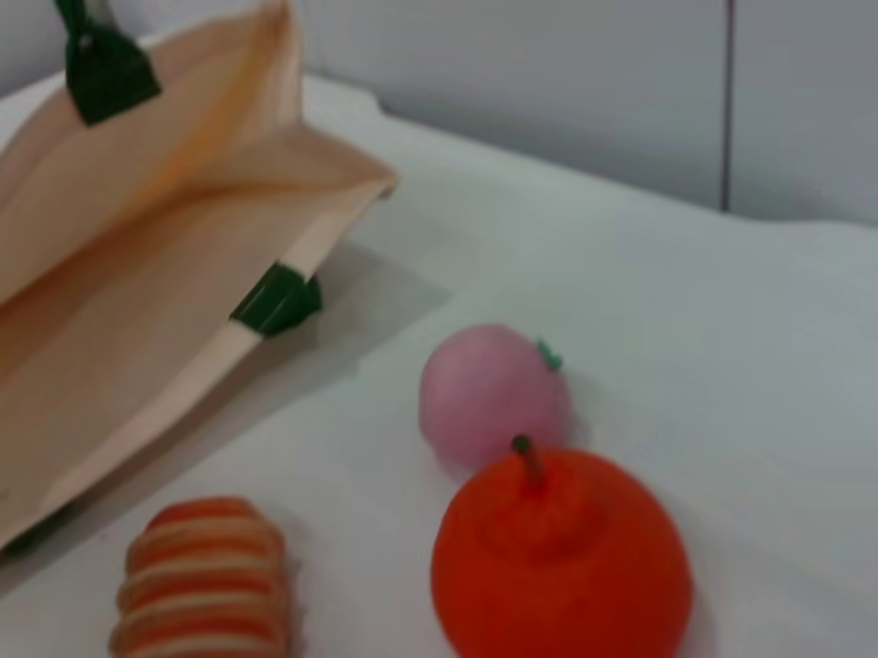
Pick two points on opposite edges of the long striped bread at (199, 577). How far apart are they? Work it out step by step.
Actual size ≈ 5.9 cm
Endpoints: (125, 577), (288, 577)
Apparent size = 288 - 125 = 163 px
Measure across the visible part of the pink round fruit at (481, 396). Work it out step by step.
Actual size ≈ 6.1 cm
Endpoints: (419, 416), (560, 371)
Apparent size = √((560 - 419)² + (416 - 371)²) = 148 px
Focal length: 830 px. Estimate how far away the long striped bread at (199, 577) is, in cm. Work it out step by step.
Depth = focal length · actual size / apparent size = 830 · 5.9 / 163 = 30.0 cm
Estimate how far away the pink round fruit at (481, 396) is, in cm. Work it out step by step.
Depth = focal length · actual size / apparent size = 830 · 6.1 / 148 = 34.2 cm
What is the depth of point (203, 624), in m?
0.29
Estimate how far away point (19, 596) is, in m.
0.36
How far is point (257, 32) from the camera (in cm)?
44.2
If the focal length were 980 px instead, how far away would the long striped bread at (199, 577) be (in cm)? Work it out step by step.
Depth = focal length · actual size / apparent size = 980 · 5.9 / 163 = 35.5 cm
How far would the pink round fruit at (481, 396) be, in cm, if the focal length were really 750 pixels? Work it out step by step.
Depth = focal length · actual size / apparent size = 750 · 6.1 / 148 = 30.9 cm
